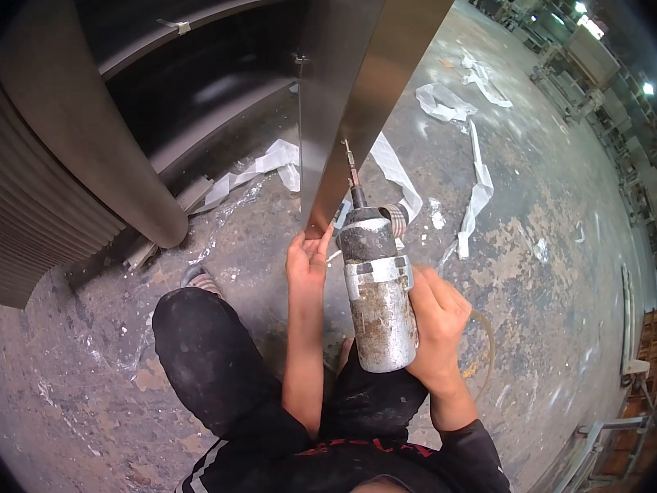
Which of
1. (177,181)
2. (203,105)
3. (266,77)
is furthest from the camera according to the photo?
(177,181)

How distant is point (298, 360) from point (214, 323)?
16.1 cm

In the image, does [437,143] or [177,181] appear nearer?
[177,181]

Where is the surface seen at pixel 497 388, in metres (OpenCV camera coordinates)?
(0.681, 0.570, 0.728)

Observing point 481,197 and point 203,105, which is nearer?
point 203,105

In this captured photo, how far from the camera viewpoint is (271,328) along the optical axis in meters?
0.662

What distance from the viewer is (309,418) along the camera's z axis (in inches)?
13.24

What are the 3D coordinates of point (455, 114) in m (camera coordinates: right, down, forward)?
(0.657, -0.680, 1.057)

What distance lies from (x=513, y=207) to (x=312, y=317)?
120.5 centimetres

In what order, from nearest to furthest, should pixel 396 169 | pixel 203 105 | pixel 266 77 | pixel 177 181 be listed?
1. pixel 203 105
2. pixel 266 77
3. pixel 177 181
4. pixel 396 169

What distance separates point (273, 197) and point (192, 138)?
326 mm

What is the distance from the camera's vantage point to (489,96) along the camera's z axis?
1.330 metres

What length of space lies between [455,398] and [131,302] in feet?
2.739

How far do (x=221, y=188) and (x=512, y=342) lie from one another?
1.246 metres

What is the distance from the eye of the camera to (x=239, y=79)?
59.1 centimetres

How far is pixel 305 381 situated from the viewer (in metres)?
0.355

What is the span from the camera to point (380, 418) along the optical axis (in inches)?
13.06

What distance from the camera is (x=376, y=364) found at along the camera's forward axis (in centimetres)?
17.0

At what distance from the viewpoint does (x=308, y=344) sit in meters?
0.373

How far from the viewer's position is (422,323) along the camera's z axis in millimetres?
194

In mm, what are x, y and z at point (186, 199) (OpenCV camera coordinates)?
(-397, -132, 622)

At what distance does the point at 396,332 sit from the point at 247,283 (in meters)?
0.575

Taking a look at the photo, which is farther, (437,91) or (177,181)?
(437,91)
